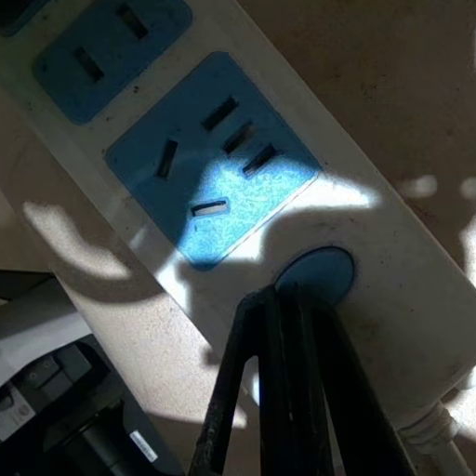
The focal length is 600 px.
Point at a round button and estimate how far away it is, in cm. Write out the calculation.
Location: (317, 271)
Edges: (291, 261), (353, 282)
Size in pixels = √((353 - 291)² + (282 - 261)²) = 65 px
Actual size ≈ 1.4 cm
Depth = focal length × actual size / size in pixels = 600 × 1.4 / 65 = 12.9 cm
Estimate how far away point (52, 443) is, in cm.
67.9
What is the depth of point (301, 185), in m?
0.13
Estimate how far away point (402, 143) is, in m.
0.14
